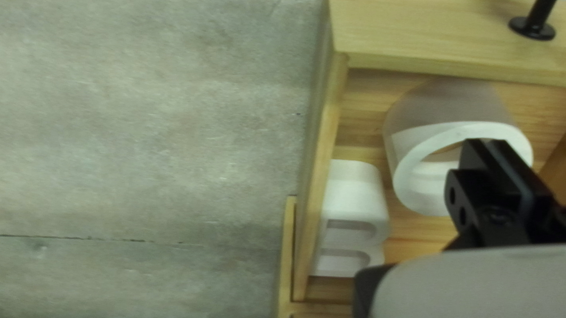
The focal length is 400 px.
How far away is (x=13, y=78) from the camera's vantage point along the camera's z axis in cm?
22.9

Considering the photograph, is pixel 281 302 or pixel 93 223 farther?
pixel 93 223

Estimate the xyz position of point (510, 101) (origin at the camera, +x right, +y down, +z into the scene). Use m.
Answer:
(0.121, -0.031, 0.209)

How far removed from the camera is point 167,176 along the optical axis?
0.28 meters

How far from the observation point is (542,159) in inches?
9.28

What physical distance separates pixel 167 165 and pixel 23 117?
0.274 feet

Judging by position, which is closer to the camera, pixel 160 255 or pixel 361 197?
pixel 361 197

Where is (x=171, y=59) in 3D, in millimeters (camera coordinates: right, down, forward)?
(-57, -51, 215)

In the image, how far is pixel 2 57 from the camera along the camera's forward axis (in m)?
0.22

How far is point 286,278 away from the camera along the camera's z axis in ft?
0.79

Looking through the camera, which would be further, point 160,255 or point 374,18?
point 160,255

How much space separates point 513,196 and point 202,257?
28.3cm

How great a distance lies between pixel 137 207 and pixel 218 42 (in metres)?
0.15

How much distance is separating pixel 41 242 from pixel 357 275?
0.32 m

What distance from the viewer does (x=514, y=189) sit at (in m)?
0.12

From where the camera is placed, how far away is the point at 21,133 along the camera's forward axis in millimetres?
257

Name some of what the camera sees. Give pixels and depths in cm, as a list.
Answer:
- open drawer (437,35): 13.9 cm

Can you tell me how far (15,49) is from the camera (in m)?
0.21
